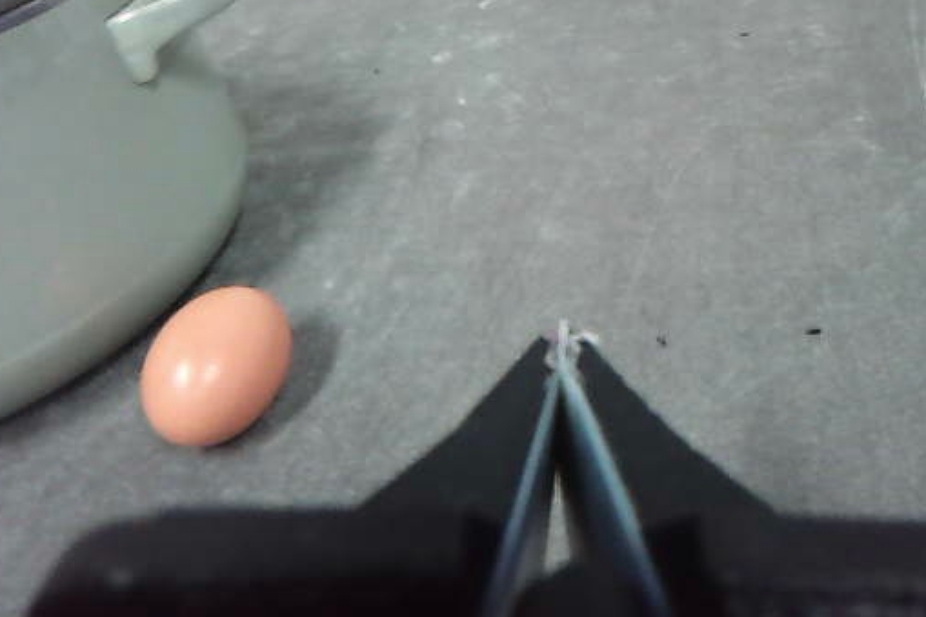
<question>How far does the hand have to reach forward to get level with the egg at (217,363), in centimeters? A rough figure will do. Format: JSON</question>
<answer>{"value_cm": 11}</answer>
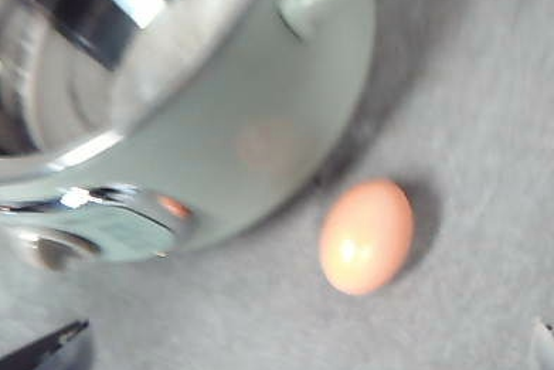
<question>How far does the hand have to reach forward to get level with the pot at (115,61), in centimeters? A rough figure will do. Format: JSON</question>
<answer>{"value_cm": 30}</answer>
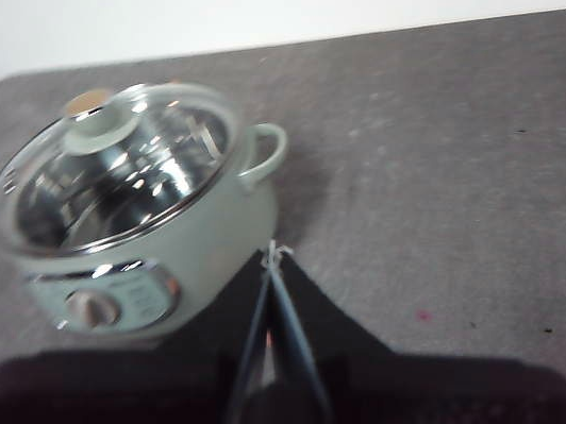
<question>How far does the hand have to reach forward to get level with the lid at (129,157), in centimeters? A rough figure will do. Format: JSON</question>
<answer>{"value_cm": 37}</answer>
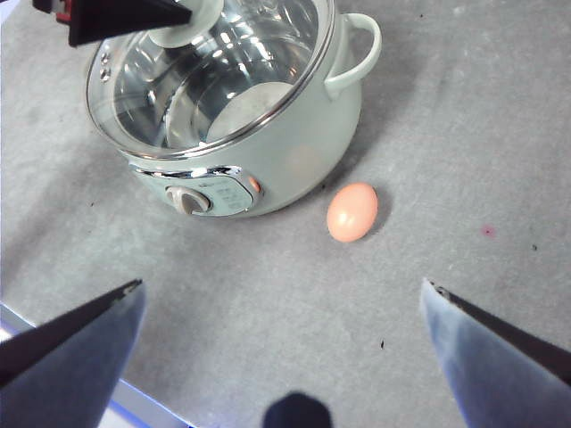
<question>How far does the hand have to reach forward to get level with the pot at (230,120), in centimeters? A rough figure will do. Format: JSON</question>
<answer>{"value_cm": 35}</answer>
